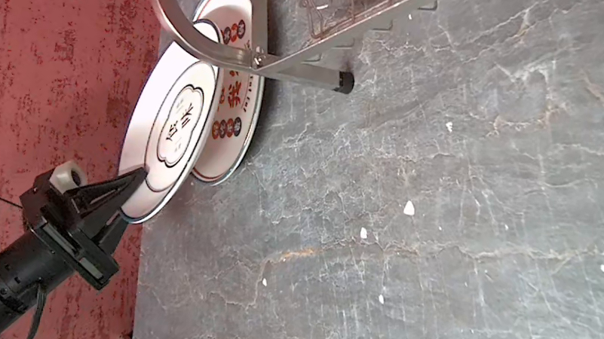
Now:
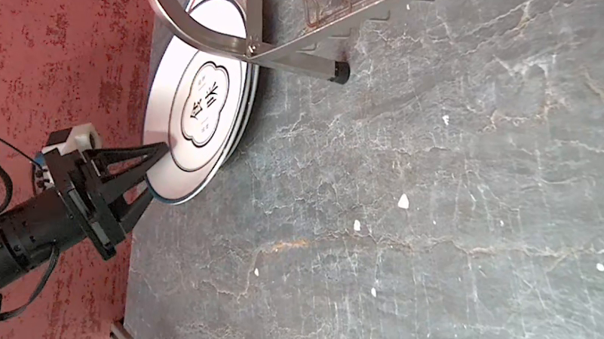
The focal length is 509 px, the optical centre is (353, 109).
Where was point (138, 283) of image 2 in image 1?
[147, 296]
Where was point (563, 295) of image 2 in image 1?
[568, 297]
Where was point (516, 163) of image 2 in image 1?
[519, 167]
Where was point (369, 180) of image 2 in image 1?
[374, 188]
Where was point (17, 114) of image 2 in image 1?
[26, 130]
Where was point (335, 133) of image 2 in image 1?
[340, 142]
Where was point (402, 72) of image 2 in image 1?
[405, 81]
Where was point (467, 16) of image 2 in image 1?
[468, 24]
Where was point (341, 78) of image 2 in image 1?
[345, 88]
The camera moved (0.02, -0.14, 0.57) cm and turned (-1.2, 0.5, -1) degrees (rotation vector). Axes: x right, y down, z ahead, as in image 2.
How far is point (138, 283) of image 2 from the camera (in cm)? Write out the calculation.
Same point in image 1: (147, 296)
Lens distortion: small, but non-square pixels can throw off triangulation
Depth ≈ 67.9 cm
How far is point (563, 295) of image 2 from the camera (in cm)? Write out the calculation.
Same point in image 1: (568, 297)
Lens distortion: small, but non-square pixels can throw off triangulation
Depth ≈ 24.7 cm
